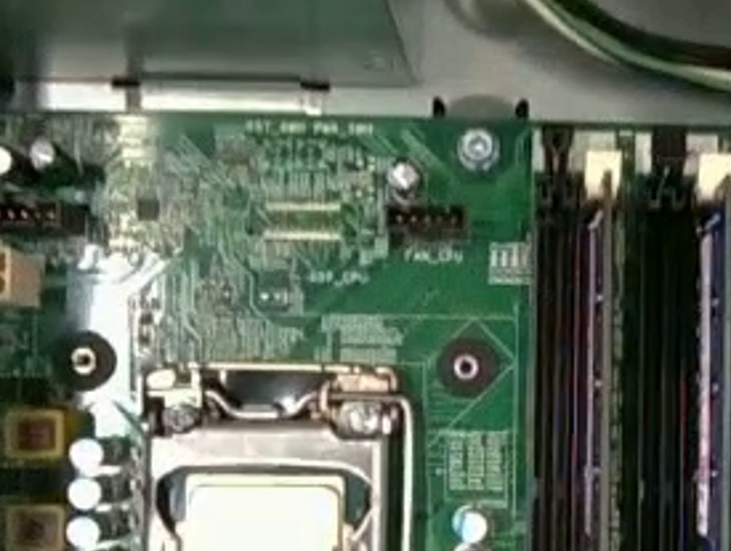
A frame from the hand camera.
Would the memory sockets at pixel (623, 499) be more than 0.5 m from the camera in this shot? No
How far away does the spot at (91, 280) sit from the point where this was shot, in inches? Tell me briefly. From where the picture was taken, the spot at (91, 280) is about 8.7 in away.
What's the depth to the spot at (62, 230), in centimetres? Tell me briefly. The camera is separated from the spot at (62, 230) by 22.2 cm.
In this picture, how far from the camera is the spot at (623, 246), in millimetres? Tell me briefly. In camera coordinates, the spot at (623, 246) has a depth of 202 mm.
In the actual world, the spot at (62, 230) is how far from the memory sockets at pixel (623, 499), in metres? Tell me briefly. distance from the spot at (62, 230) to the memory sockets at pixel (623, 499) is roughly 0.122 m
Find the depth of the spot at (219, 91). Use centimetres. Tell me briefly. Along the camera's viewing axis, the spot at (219, 91) is 22.9 cm out.
